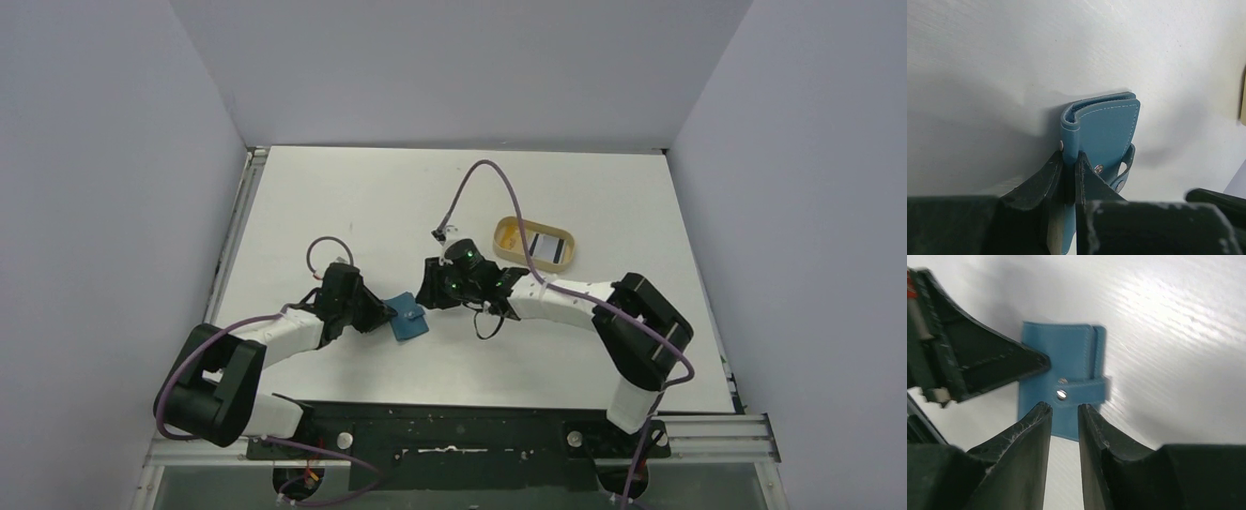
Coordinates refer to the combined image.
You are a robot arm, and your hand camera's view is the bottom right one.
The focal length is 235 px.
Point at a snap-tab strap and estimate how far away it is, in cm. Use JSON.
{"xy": [1078, 392], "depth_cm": 20.2}
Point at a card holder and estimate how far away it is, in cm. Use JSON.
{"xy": [1061, 352], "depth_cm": 21.3}
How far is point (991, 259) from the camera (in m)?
0.264
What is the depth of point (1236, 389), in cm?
15.9
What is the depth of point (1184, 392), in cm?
17.6
